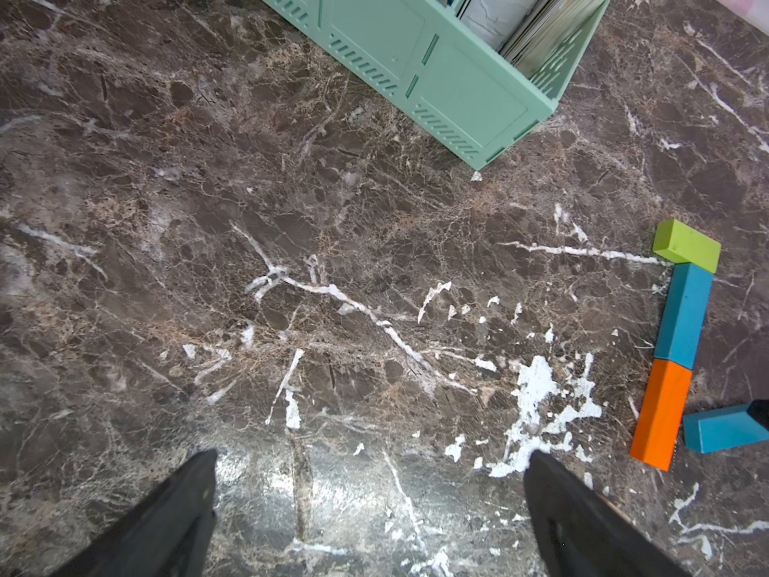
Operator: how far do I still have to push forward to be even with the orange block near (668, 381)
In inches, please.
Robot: 6.4
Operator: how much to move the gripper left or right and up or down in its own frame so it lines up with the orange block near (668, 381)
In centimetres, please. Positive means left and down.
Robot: [-27.0, 11.5]
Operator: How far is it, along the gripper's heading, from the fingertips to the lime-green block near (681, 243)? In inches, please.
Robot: 8.9
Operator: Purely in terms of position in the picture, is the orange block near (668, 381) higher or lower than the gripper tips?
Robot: higher
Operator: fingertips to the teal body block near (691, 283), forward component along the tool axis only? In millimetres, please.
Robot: 210
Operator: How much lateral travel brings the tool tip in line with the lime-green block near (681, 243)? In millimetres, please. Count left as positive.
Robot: -293
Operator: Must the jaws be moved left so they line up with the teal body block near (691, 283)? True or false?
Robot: false
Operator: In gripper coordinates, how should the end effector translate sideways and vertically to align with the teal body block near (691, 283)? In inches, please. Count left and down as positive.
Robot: [-11.9, 1.8]
